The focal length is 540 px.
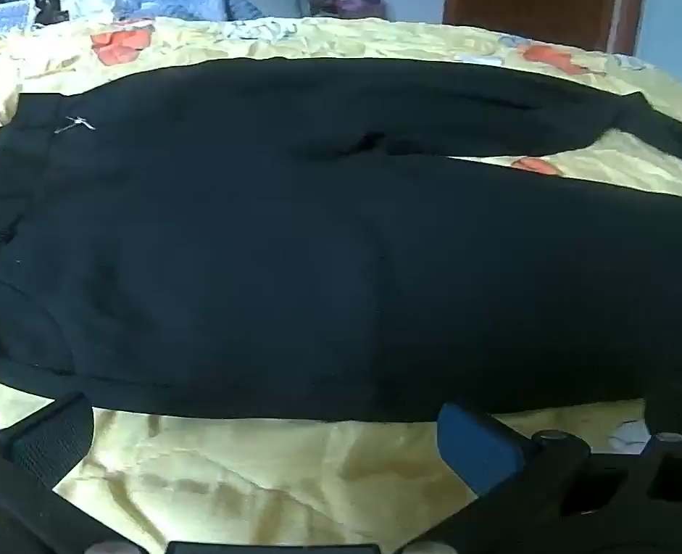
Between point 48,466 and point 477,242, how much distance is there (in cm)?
23.2

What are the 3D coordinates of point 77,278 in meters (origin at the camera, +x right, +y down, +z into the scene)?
(-0.125, 0.001, 0.234)

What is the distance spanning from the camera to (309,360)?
8.41 inches

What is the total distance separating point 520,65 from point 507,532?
0.639m

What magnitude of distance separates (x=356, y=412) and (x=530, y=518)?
5.03 inches

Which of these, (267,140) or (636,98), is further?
(636,98)

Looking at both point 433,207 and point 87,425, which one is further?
point 433,207

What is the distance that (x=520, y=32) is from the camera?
7.663 ft

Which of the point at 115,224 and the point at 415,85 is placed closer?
the point at 115,224

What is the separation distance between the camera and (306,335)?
0.733ft

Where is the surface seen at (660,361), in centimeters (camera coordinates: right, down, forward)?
(15.8, 4.1, 22.8)

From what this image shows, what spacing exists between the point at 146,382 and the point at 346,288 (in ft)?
0.323

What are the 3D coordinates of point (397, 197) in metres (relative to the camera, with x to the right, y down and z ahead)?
(0.033, -0.045, 0.305)

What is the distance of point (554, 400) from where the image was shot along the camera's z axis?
206 mm

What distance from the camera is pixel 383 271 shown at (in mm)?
256

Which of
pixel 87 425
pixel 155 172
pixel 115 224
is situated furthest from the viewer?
pixel 155 172

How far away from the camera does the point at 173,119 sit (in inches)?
14.91

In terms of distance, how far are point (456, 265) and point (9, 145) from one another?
31.9 cm

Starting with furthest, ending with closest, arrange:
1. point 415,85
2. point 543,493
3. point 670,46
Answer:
point 670,46
point 415,85
point 543,493

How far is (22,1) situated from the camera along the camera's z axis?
83.4 cm

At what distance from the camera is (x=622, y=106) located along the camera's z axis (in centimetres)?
45.9

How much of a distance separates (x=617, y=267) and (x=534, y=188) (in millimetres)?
77

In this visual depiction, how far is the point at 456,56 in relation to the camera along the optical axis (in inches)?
23.81
